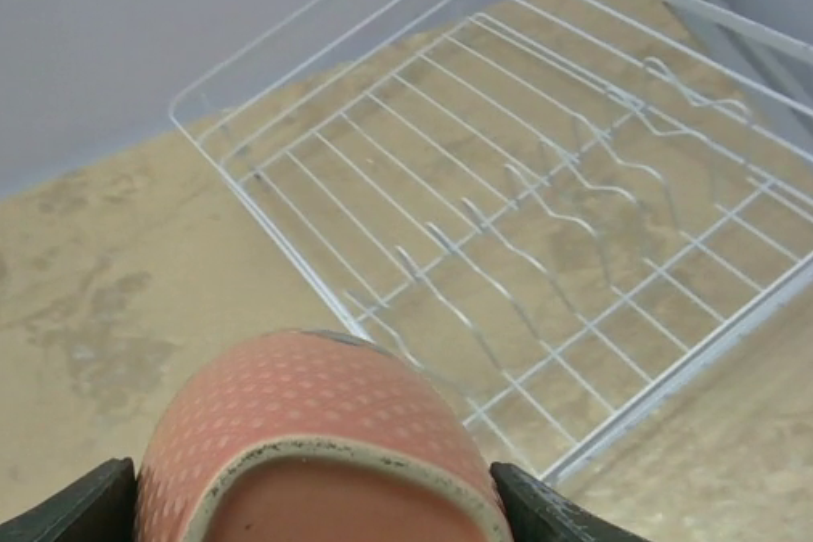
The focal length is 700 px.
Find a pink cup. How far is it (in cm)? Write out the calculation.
Pixel: (325, 407)
Edge pixels: (137, 505), (502, 505)
Size in pixels = 502 - 137 = 365 px
Real size ≈ 6.1 cm
Depth = focal length × real size / size in pixels = 700 × 6.1 / 365 = 11.7 cm
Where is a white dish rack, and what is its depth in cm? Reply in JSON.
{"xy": [598, 182], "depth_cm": 52.4}
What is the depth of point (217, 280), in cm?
59.0
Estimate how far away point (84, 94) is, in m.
0.685
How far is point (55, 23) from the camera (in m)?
0.622
